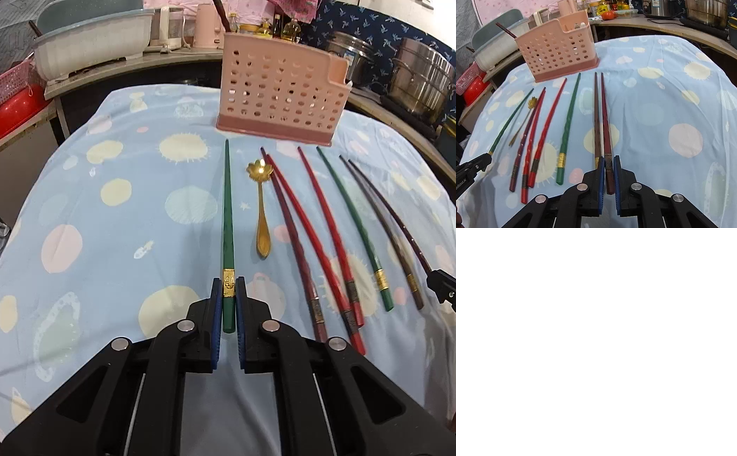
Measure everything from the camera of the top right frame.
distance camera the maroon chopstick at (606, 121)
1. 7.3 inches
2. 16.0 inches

1

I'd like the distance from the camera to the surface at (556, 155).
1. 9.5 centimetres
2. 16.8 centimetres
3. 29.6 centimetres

2

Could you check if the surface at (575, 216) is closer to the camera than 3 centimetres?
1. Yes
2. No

2

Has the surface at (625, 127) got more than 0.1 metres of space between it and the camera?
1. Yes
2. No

1

